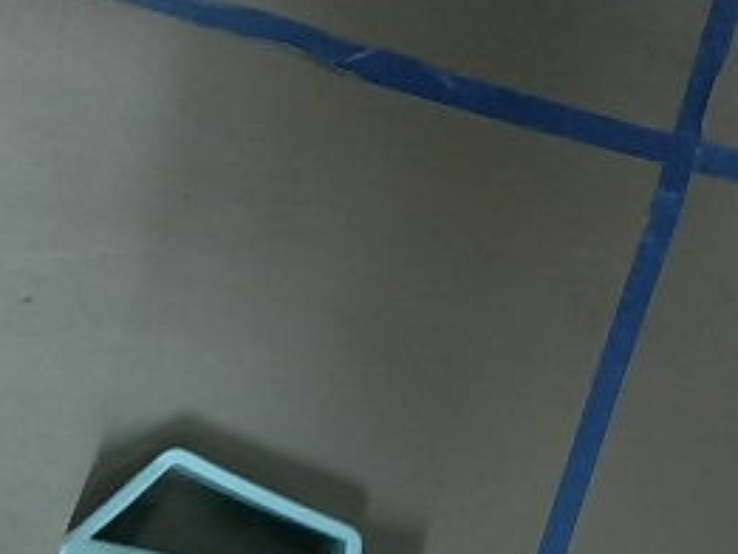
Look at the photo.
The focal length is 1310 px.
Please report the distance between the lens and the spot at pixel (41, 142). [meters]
0.392 meters

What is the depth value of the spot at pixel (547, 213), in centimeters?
41.8 centimeters

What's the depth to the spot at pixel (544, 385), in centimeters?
43.0 centimeters

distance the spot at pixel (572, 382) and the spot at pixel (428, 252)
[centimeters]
6.7 centimeters

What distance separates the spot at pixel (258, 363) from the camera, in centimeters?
41.5 centimeters

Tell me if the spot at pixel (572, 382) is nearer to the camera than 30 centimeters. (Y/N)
N

